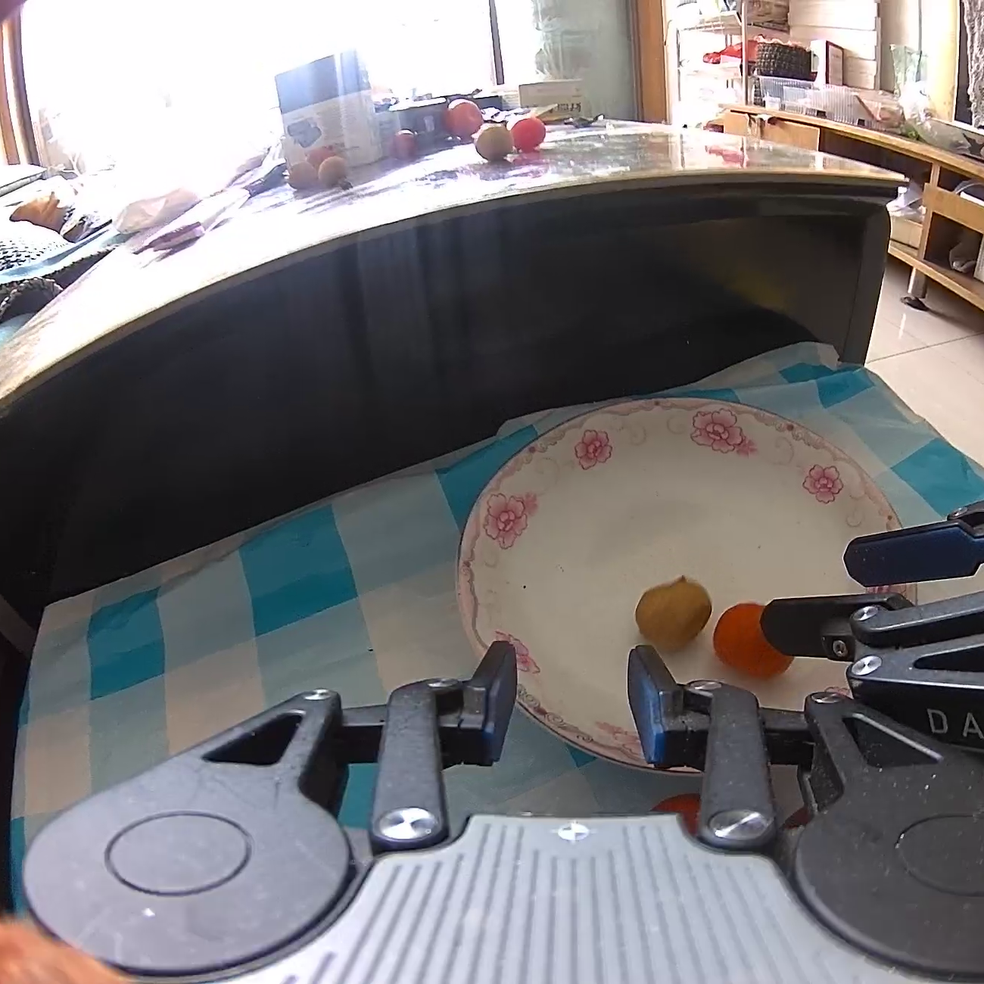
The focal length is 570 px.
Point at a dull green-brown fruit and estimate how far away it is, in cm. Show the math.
Location: (670, 616)
Opposite edges: (650, 589), (696, 635)
Size in pixels = sqrt((696 - 650)^2 + (635 - 589)^2) = 65 px
Real size ≈ 2.5 cm
Depth = focal length * real size / size in pixels = 570 * 2.5 / 65 = 21.9 cm
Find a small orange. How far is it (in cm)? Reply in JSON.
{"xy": [741, 647], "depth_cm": 19.3}
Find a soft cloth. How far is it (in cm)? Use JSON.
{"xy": [337, 596], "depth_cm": 24.8}
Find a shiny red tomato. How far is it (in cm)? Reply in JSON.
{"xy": [527, 131], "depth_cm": 32.2}
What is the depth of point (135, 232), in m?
0.555
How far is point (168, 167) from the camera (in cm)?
52.7
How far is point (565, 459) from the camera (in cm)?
26.7
